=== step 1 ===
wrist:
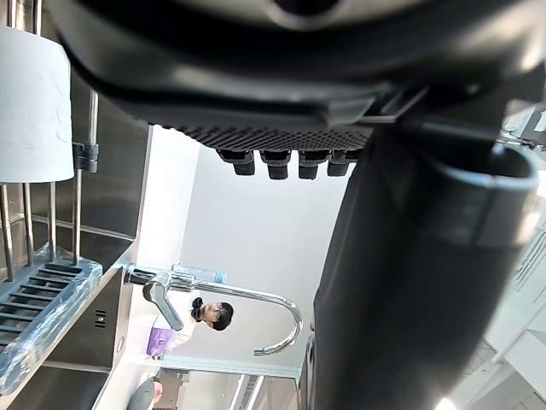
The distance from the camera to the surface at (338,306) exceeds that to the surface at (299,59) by 0.8 inches.
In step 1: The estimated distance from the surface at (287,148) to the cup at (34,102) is 9.3 inches.
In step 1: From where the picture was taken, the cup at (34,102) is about 7.9 inches away.
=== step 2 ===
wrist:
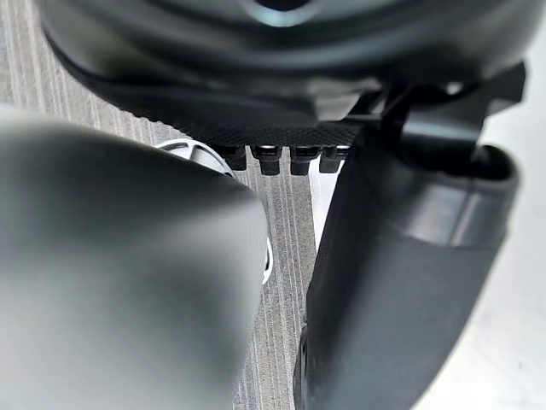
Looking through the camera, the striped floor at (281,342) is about 25.1 inches away.
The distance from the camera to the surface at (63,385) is 1.8 inches.
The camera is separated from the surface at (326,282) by 2.7 inches.
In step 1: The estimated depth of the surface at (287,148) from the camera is 3.8 inches.
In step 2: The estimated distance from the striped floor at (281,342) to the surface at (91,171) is 26.0 inches.
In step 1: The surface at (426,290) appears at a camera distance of 2.0 inches.
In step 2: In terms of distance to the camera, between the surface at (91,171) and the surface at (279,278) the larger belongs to the surface at (279,278).
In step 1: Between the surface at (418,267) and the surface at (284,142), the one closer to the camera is the surface at (418,267).
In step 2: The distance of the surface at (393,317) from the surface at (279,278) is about 23.2 inches.
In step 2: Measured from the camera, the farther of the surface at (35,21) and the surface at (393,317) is the surface at (35,21).
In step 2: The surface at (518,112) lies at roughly 5.6 inches from the camera.
